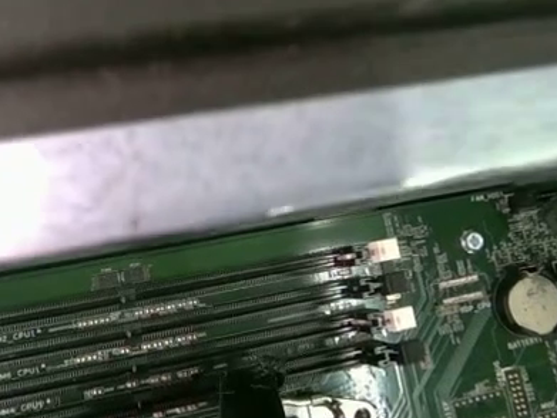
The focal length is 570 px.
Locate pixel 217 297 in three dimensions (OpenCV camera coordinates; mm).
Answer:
(-20, 28, 179)

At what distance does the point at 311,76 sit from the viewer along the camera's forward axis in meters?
0.03

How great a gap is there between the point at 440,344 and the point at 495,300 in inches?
1.01

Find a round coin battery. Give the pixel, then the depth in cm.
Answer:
[530, 303], 20.1 cm

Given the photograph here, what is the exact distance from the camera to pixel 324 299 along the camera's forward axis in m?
0.19

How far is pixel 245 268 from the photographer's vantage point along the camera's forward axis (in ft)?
0.60

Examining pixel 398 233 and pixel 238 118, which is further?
pixel 398 233

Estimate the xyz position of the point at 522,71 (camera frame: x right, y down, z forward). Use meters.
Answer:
(0.016, -0.009, 0.038)

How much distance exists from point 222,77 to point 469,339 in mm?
188

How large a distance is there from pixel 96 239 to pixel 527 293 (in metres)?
0.20

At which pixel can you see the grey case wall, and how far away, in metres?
(187, 108), 0.032 metres

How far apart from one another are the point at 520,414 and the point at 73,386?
0.15 metres

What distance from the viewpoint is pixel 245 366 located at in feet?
0.58

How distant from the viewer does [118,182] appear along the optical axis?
30 mm

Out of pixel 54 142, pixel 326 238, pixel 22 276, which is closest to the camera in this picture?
pixel 54 142

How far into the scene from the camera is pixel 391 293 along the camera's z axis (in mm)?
178

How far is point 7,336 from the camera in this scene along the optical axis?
162 millimetres

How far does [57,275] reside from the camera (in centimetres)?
16.8

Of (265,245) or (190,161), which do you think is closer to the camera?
(190,161)
